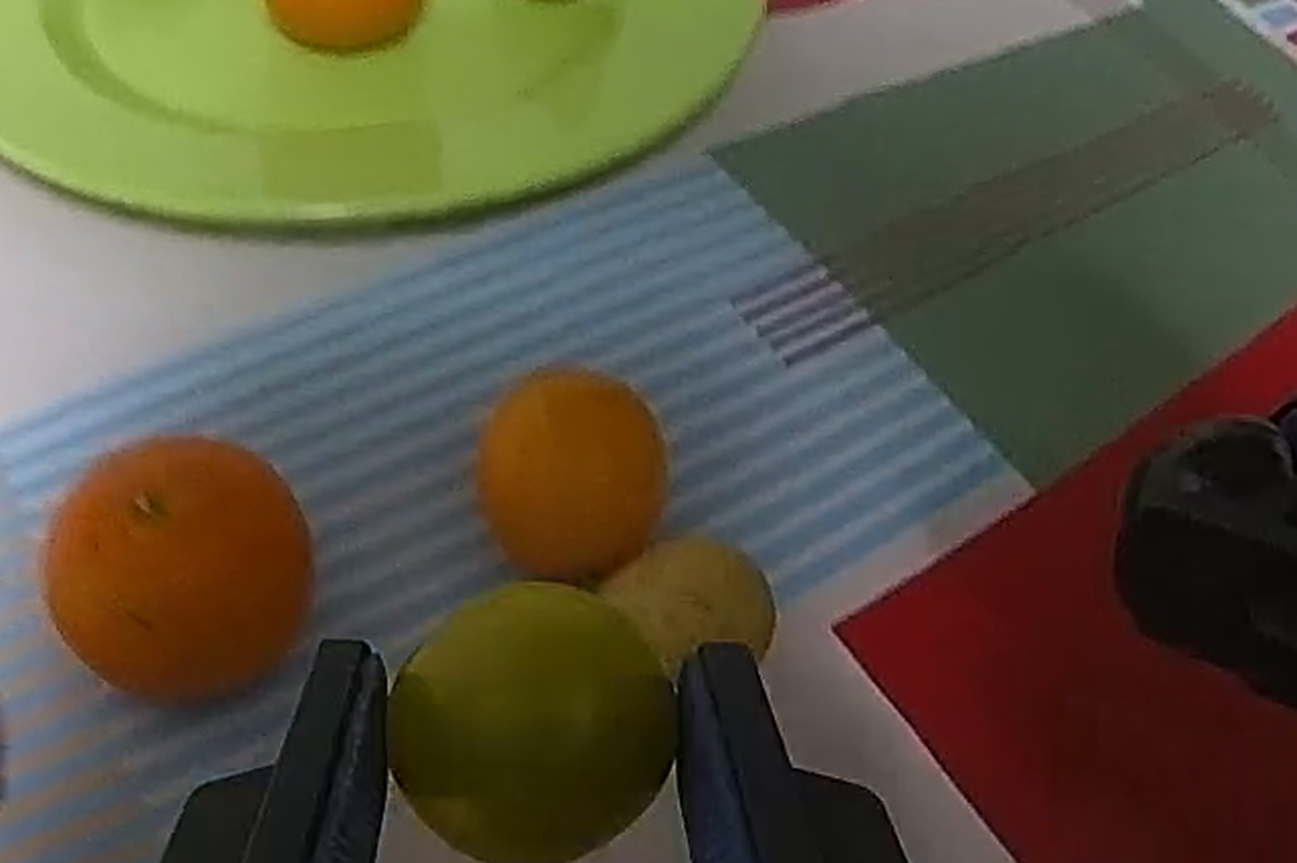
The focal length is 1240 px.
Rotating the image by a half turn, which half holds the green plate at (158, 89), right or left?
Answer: right
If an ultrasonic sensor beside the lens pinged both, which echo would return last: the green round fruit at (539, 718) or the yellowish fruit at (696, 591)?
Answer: the yellowish fruit
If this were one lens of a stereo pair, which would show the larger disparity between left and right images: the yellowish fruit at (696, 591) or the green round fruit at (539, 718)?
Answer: the green round fruit
